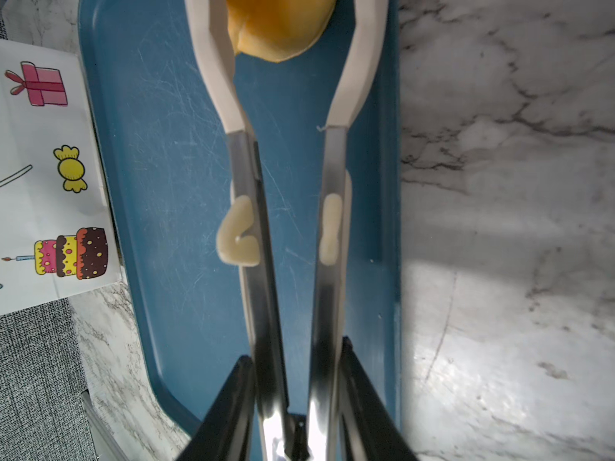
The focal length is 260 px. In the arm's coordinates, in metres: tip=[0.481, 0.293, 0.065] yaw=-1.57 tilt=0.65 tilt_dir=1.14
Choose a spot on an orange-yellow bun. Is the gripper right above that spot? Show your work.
Orange-yellow bun: at (277, 28)
Where the gripper would land: (295, 371)
Gap right in the image ≈ -0.023 m
Gap up in the image ≈ 0.117 m
Image right, in the arm's axes = (cos(yaw), sin(yaw)) = (cos(-1.57), sin(-1.57)) = (0.001, -1.000)
Image up, in the arm's axes = (-sin(yaw), cos(yaw)) = (1.000, 0.001)
Move = gap right × image right + gap up × image up = -0.023 × (0.001, -1.000) + 0.117 × (1.000, 0.001) = (0.117, 0.023) m
New position = tip + move = (0.481, 0.293) + (0.117, 0.023) = (0.598, 0.316) m
Length of the move = √(0.117² + 0.023²) = 0.119 m
Lined up (within 0.02 m)? 0.119 ≥ 0.02, so no
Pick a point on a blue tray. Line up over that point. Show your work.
Blue tray: at (173, 200)
Where the gripper would land: (295, 371)
Gap right in the image ≈ -0.147 m
Gap up in the image ≈ 0.043 m
Image right, in the arm's axes = (cos(yaw), sin(yaw)) = (cos(-1.57), sin(-1.57)) = (0.001, -1.000)
Image up, in the arm's axes = (-sin(yaw), cos(yaw)) = (1.000, 0.001)
Move = gap right × image right + gap up × image up = -0.147 × (0.001, -1.000) + 0.043 × (1.000, 0.001) = (0.043, 0.147) m
New position = tip + move = (0.481, 0.293) + (0.043, 0.147) = (0.524, 0.440) m
Length of the move = √(0.043² + 0.147²) = 0.153 m
Lined up to begin with (within 0.02 m)? 0.153 ≥ 0.02, so no
